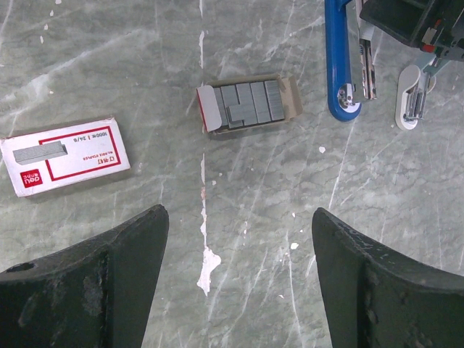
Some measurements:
How far would my fingertips travel in a straight line to get to the little red-and-white box seen at (63, 156)?
(a) 7.8cm
(b) 12.9cm
(c) 4.7cm
(d) 2.8cm
(b) 12.9cm
